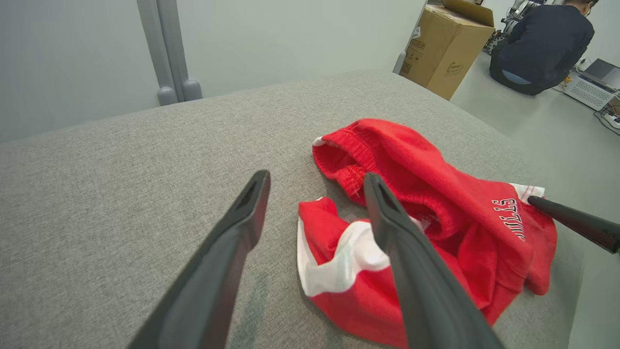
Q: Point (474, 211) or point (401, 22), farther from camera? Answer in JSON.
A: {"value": "point (401, 22)"}
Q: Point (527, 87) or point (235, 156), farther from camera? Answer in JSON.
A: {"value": "point (527, 87)"}
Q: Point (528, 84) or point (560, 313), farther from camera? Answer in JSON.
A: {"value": "point (528, 84)"}
